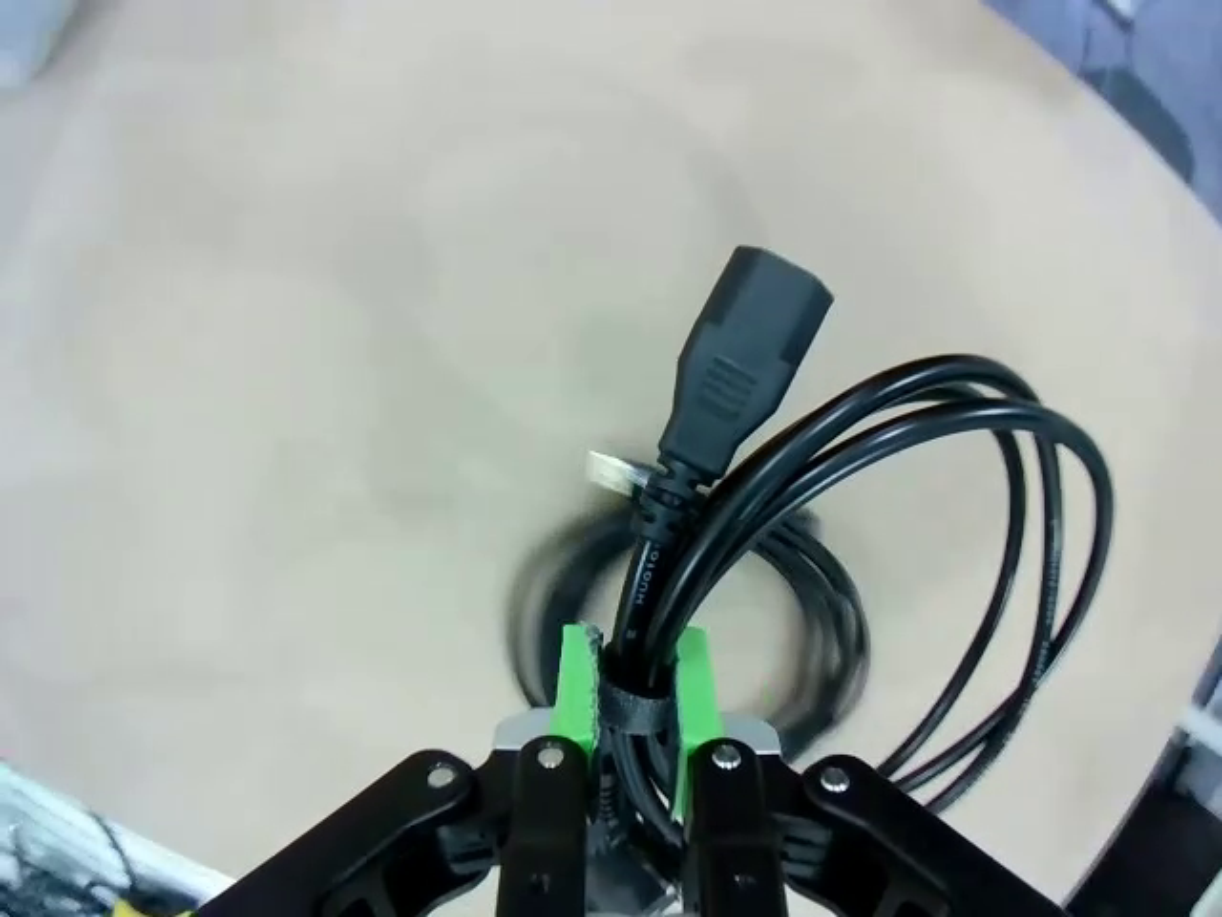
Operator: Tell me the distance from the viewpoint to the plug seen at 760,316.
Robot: Roughly 119 millimeters from the viewpoint.
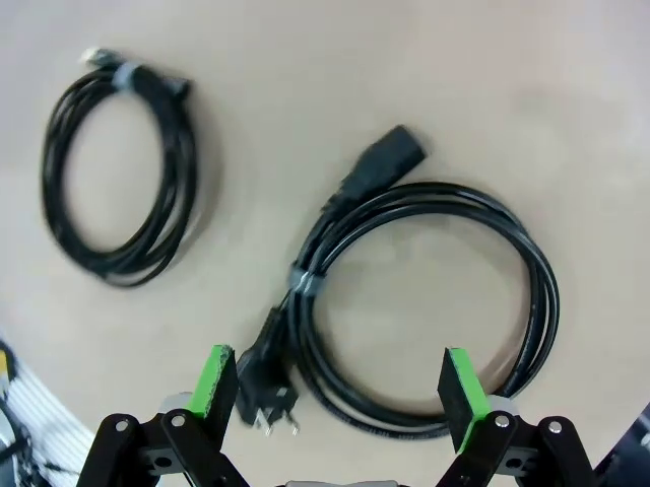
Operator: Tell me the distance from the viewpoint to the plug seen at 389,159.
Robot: Roughly 181 millimeters from the viewpoint.
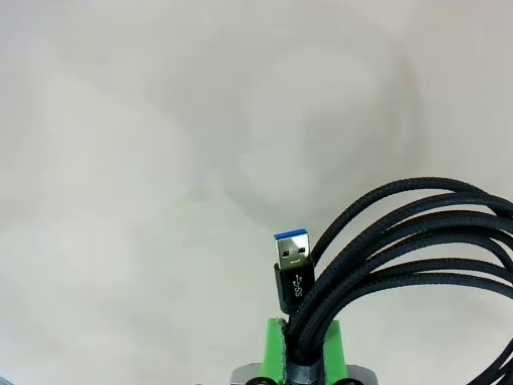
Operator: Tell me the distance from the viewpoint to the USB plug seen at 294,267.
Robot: Roughly 128 millimeters from the viewpoint.
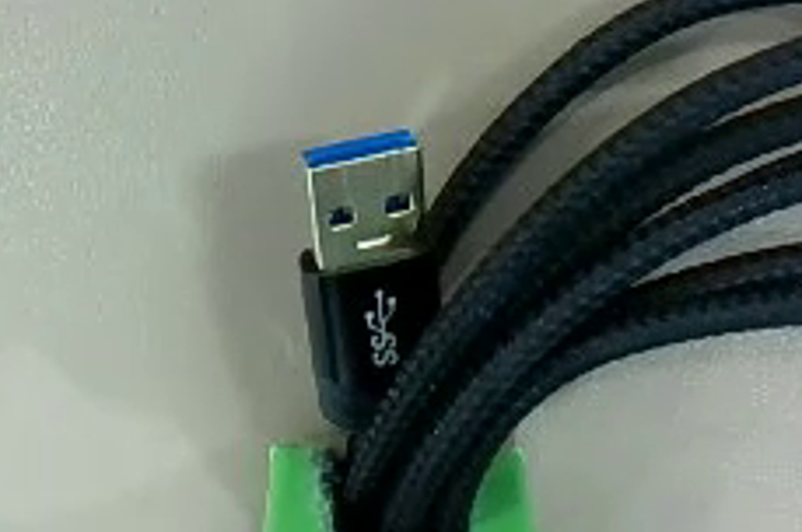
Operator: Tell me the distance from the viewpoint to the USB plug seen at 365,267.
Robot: Roughly 133 millimeters from the viewpoint.
